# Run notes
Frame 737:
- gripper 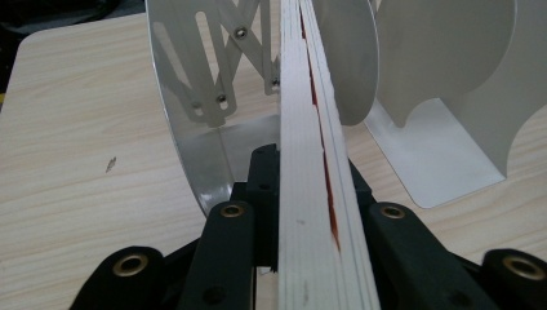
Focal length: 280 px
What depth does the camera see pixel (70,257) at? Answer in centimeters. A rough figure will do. 21 cm or so.
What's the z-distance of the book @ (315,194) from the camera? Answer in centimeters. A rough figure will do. It's 7 cm away.
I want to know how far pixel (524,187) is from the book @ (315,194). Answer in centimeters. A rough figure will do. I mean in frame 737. Straight line: 26 cm.
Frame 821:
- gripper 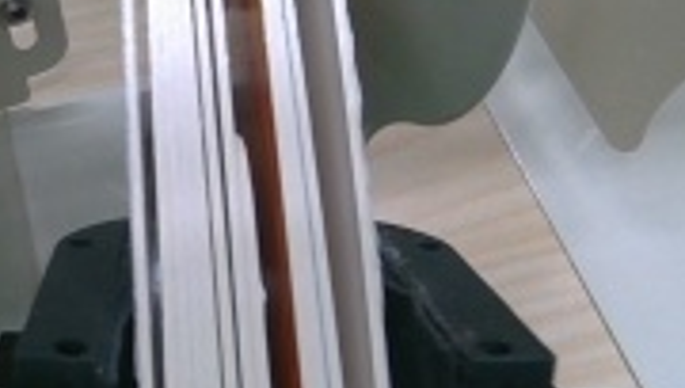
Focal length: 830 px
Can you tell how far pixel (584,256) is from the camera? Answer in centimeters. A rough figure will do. 23 cm from the camera.
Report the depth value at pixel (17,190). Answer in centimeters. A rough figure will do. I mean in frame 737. Maybe 24 cm.
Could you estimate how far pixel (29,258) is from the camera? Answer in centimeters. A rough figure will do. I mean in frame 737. Approximately 21 cm.
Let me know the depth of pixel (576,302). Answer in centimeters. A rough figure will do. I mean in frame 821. It's 22 cm away.
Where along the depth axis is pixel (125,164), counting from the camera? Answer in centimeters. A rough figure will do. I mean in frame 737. Depth: 25 cm.
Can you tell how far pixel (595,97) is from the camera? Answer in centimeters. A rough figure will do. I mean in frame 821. I'd say 23 cm.
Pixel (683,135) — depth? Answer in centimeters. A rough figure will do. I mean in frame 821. Looks like 25 cm.
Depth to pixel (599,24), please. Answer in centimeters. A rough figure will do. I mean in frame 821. Roughly 22 cm.
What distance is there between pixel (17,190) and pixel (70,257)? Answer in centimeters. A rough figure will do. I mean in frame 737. Close to 9 cm.
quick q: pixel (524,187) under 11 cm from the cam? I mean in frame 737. no
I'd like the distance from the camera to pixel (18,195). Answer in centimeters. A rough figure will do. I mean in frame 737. Approximately 24 cm.
